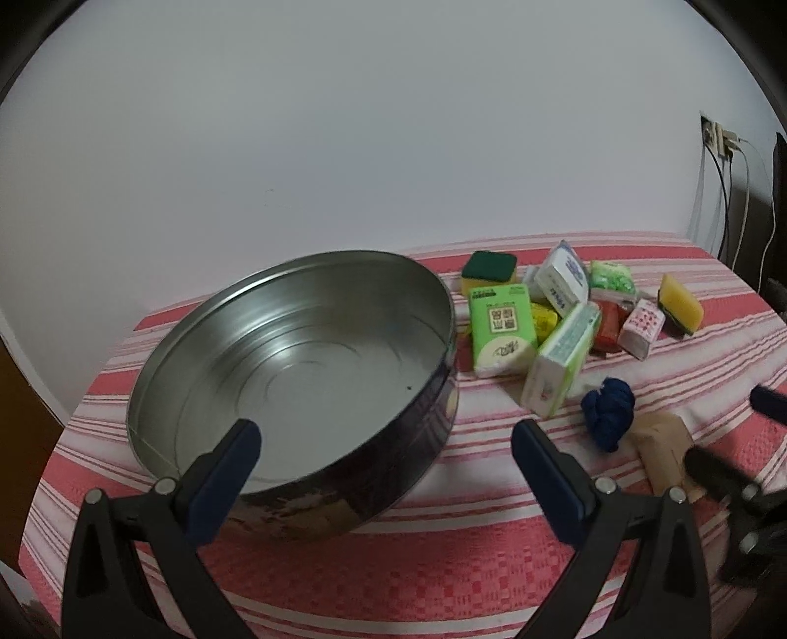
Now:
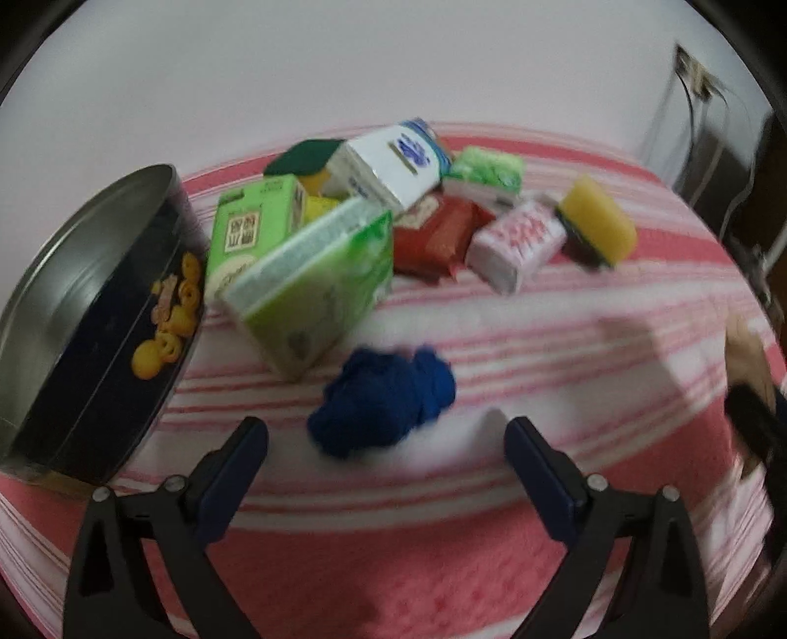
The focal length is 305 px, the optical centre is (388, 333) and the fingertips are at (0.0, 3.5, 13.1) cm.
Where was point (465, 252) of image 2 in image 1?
[617, 336]
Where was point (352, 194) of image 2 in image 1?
[549, 299]
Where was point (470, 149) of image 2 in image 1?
[597, 263]
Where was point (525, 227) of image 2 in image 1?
[646, 316]
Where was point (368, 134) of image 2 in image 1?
[554, 257]
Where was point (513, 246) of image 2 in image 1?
[644, 329]
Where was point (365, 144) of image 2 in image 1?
[558, 265]
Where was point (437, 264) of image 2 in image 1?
[609, 344]
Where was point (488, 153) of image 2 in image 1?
[608, 265]
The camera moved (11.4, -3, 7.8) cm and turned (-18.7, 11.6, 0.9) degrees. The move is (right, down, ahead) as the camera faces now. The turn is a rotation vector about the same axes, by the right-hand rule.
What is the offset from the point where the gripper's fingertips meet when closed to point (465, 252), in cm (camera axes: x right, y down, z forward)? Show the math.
Same point in image 1: (617, 336)
Lens distortion: too large to triangulate
Depth ≈ 16.3 cm
Right of the camera ≈ 4.3 cm
Down from the camera ≈ -4.5 cm
Offset = (right, down, depth) - fingertips = (4.3, -4.5, 16.3) - (0.0, 3.5, 13.1) = (4.3, -8.0, 3.2) cm
Between the fingers? no
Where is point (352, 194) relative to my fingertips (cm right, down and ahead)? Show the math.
Same point in image 1: (549, 299)
Lens distortion: too large to triangulate
Depth ≈ 16.7 cm
Right of the camera ≈ -2.1 cm
Down from the camera ≈ -8.3 cm
Offset = (right, down, depth) - fingertips = (-2.1, -8.3, 16.7) - (0.0, 3.5, 13.1) = (-2.1, -11.8, 3.6) cm
Between the fingers? no
